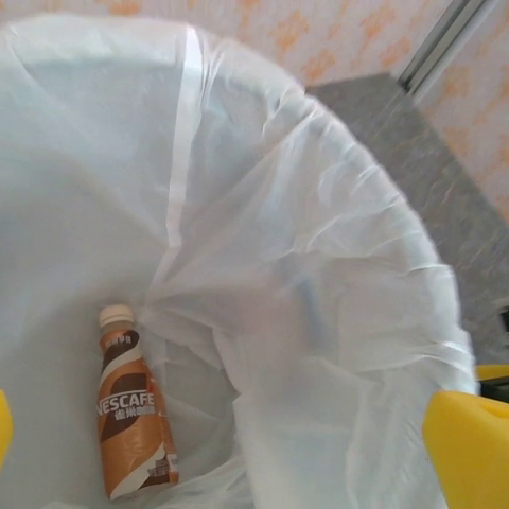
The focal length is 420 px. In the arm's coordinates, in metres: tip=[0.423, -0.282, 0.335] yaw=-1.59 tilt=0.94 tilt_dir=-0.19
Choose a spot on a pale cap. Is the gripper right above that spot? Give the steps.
Pale cap: at (117, 315)
Going straight down, the gripper lands at: (149, 450)
Error right in the image ≈ -0.034 m
Error up in the image ≈ 0.114 m
Image right, in the arm's axes = (cos(yaw), sin(yaw)) = (cos(-1.59), sin(-1.59)) = (-0.019, -1.000)
Image up, in the arm's axes = (-sin(yaw), cos(yaw)) = (1.000, -0.019)
Move = error right × image right + error up × image up = -0.034 × (-0.019, -1.000) + 0.114 × (1.000, -0.019) = (0.115, 0.032) m
Target = tip + move = (0.423, -0.282) + (0.115, 0.032) = (0.538, -0.250) m
Length of the move = √(0.115² + 0.032²) = 0.119 m
Lined up (within 0.02 m)? 0.119 ≥ 0.02, so no
